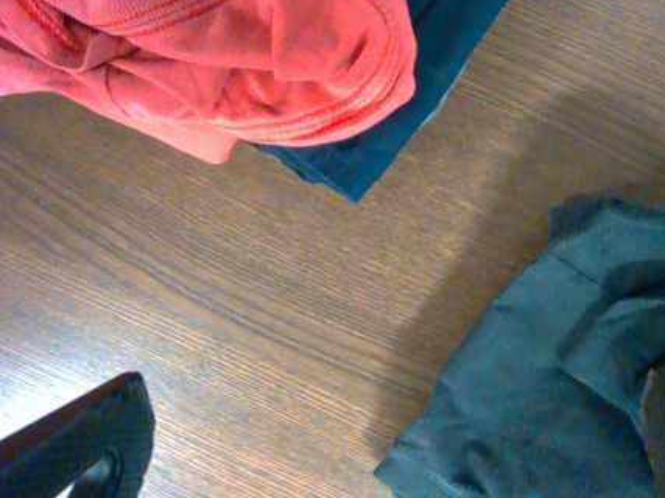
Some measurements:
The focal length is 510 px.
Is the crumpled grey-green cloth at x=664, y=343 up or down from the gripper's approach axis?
down

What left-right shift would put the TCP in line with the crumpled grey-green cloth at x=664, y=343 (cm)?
13.5 to the right

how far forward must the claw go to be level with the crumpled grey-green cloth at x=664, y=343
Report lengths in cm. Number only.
13.1

